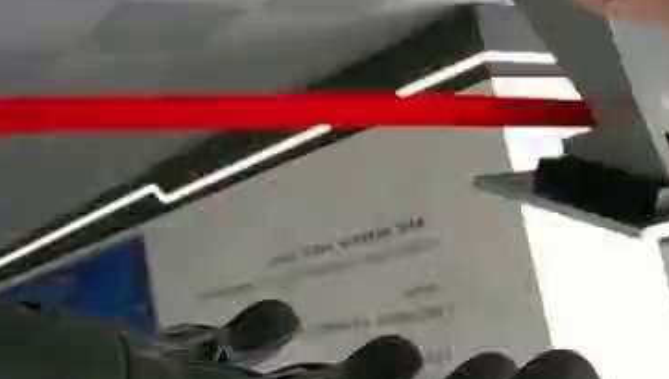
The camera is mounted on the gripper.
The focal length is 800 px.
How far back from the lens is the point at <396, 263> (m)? 3.61 meters
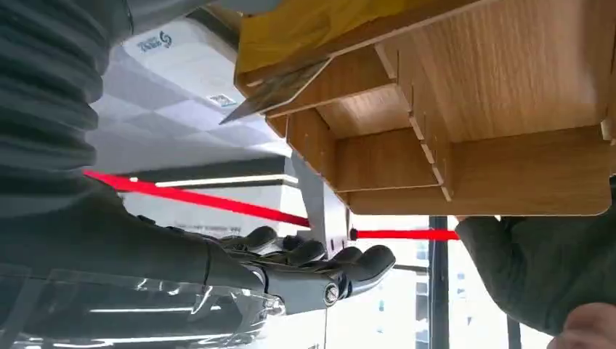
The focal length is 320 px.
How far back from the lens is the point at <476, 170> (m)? 0.25 meters
